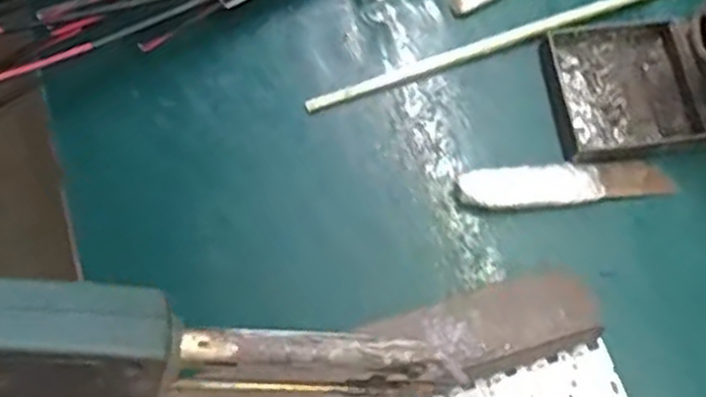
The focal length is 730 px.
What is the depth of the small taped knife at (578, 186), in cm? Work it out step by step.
Edge pixels: (456, 194), (670, 178)
Physical size across the view ~ 10.4 cm
Size in pixels = sqrt((670 - 456)**2 + (194 - 178)**2) = 215 px
Distance = focal length * physical size / size in pixels = 730 * 10.4 / 215 = 35.3 cm
